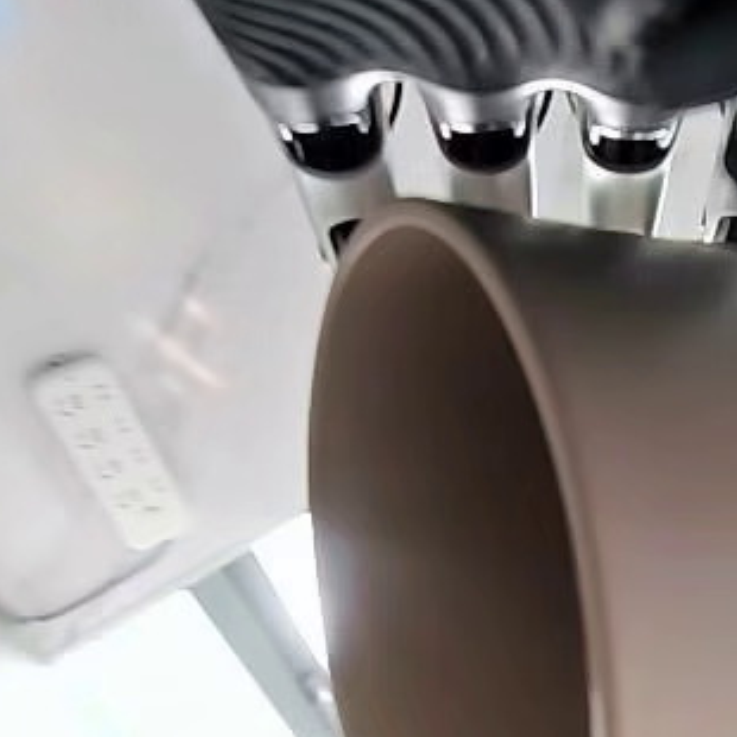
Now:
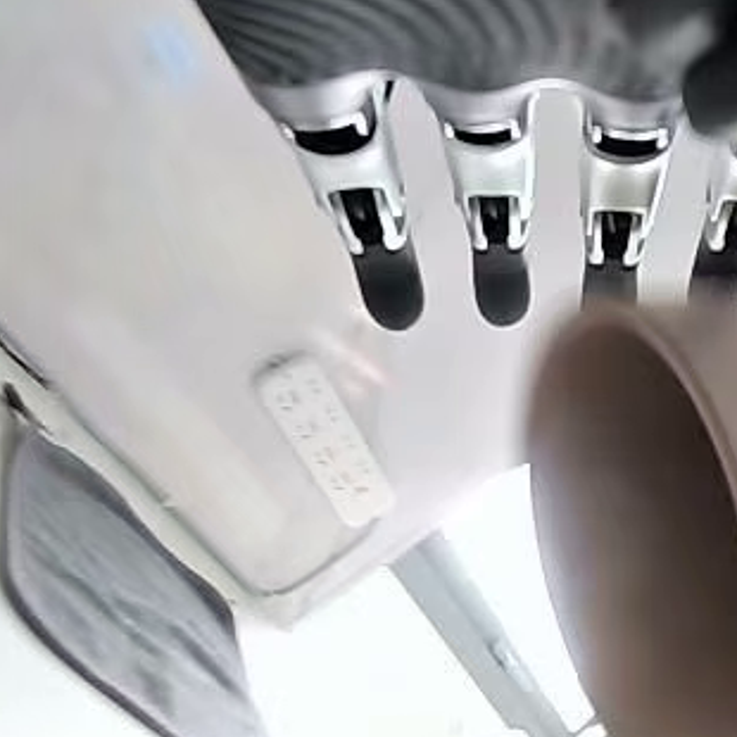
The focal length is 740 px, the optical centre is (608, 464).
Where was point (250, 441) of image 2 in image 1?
[19, 446]
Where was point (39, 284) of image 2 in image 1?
out of view
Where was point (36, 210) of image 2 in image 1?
out of view
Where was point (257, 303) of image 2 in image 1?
[43, 294]
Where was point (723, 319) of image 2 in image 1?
moved
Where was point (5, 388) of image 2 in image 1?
out of view
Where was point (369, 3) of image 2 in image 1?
on the gripper
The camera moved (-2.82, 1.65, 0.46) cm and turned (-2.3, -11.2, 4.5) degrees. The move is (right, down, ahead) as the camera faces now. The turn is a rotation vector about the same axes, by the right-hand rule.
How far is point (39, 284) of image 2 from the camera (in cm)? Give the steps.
Same point in image 1: out of view, so can't triangulate
Depth by eye ≈ 65.7 cm
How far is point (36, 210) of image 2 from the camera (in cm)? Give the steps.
Same point in image 1: out of view, so can't triangulate
Depth by eye ≈ 63.7 cm
